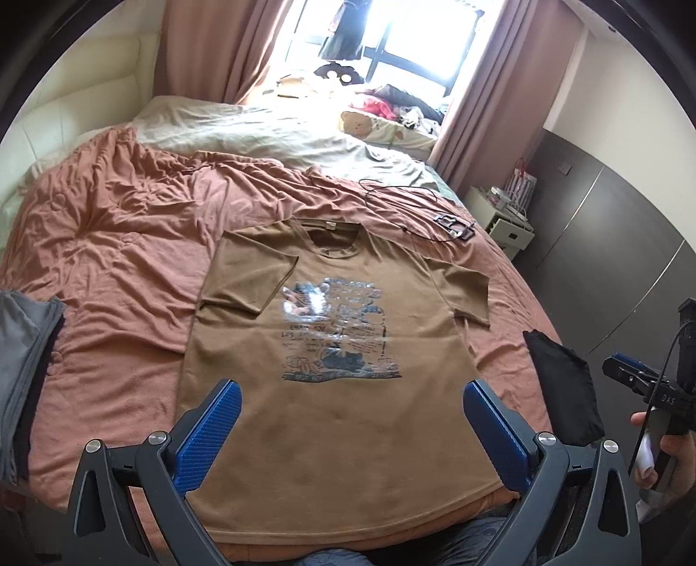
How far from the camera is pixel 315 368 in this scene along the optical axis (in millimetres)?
401

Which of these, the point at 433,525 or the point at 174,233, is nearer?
the point at 433,525

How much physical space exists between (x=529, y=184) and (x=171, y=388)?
208.2 cm

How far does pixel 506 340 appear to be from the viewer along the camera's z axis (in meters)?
0.579

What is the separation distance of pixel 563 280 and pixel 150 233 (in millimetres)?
1968

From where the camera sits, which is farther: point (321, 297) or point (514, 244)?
point (514, 244)

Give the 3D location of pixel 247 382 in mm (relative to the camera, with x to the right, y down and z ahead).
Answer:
(-145, 113, 349)

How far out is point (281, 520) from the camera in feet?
0.767

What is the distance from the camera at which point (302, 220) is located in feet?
2.072

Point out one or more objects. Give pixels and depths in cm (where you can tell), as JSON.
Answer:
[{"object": "brown T-shirt", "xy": [339, 418], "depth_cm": 35.5}, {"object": "grey folded garment", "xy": [22, 370]}, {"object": "rust-coloured bedspread", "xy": [113, 261]}]

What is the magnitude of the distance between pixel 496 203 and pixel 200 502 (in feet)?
6.095

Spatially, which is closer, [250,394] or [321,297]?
[250,394]

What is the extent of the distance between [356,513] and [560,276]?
1723 mm

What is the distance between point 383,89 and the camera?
1.332 metres

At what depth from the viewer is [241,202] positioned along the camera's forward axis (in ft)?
2.071

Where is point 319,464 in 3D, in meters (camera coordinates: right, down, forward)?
(-0.038, 0.209, 0.302)

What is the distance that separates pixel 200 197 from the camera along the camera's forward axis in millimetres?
598

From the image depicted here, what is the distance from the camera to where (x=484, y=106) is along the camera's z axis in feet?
3.995
